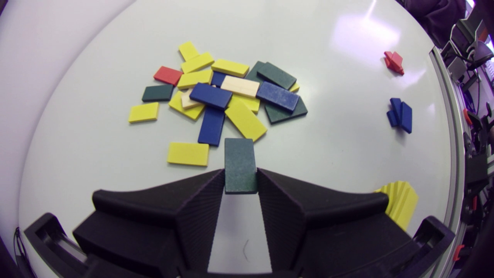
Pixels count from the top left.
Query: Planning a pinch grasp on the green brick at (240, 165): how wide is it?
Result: 0.023 meters
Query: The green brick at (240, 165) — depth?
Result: 0.129 meters
